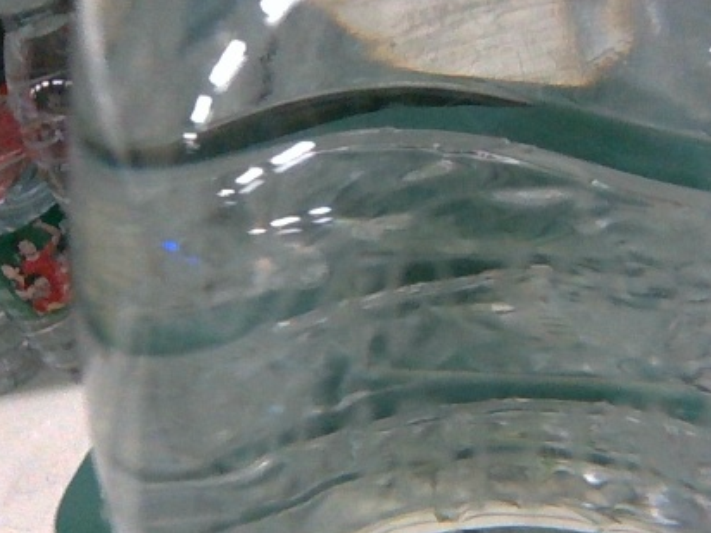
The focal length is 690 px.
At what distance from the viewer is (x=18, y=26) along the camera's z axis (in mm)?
295

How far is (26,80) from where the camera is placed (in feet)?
1.002

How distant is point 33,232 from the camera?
352mm

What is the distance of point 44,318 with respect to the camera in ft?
1.259

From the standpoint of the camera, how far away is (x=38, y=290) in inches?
14.64

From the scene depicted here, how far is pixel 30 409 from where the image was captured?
45.9cm
